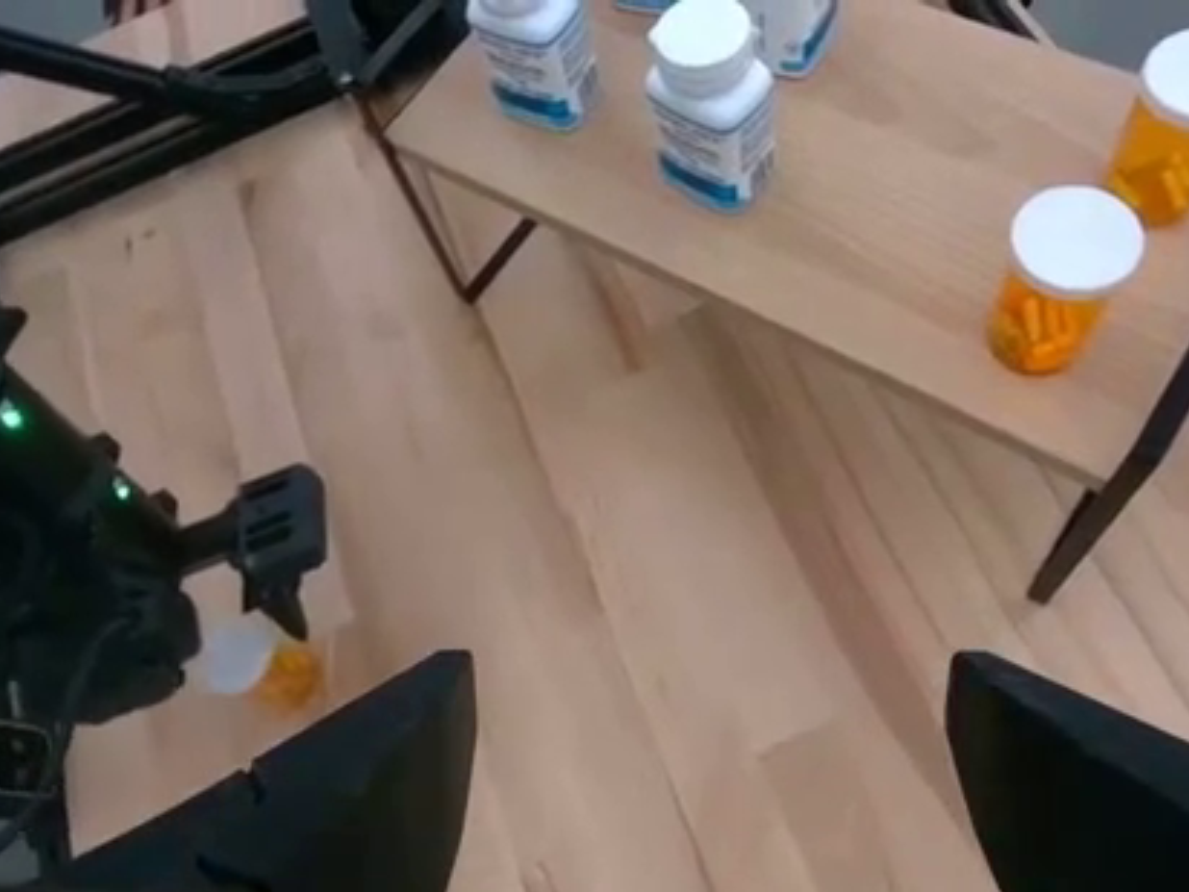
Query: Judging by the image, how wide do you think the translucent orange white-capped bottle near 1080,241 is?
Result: 3.8 cm
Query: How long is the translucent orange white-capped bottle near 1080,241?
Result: 7.2 cm
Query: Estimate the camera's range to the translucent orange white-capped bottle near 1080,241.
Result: 33.1 cm
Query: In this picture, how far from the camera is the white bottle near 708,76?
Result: 37.0 cm
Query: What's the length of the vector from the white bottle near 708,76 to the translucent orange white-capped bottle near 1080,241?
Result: 15.5 cm
